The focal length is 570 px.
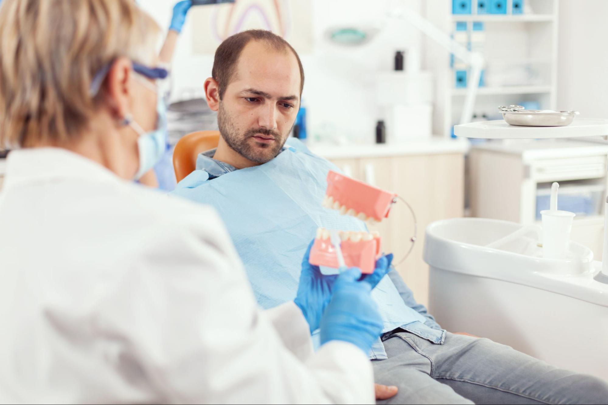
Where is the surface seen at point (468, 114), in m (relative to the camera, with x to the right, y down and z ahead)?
(0.91, -0.49, 3.14)

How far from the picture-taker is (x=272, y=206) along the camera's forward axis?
1.56 metres

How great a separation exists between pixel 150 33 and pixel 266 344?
0.48 meters

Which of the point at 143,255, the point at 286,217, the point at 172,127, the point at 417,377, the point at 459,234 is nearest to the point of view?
the point at 143,255

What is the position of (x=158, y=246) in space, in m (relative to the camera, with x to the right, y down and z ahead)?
(-0.18, 0.05, 0.69)

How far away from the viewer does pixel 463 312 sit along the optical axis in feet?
5.30

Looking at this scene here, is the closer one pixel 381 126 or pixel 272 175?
pixel 272 175

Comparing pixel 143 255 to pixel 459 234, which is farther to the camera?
pixel 459 234

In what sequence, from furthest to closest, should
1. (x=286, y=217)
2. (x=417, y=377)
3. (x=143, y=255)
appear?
(x=286, y=217)
(x=417, y=377)
(x=143, y=255)

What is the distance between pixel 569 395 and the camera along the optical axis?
44.6 inches

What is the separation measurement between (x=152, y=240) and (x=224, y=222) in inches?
32.0

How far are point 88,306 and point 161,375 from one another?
120 millimetres

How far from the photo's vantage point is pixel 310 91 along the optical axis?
330cm

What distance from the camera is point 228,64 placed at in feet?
5.35

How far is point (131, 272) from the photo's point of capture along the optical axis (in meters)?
0.68

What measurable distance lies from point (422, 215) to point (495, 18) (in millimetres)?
1202

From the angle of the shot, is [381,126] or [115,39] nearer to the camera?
[115,39]

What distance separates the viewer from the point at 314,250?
1060 millimetres

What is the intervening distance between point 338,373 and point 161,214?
1.14ft

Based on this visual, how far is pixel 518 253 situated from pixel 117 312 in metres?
1.19

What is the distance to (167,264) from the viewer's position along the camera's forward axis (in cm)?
69

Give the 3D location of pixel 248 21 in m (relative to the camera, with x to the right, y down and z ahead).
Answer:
(-0.31, -1.00, 3.14)

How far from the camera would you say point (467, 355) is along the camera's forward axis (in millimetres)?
1326
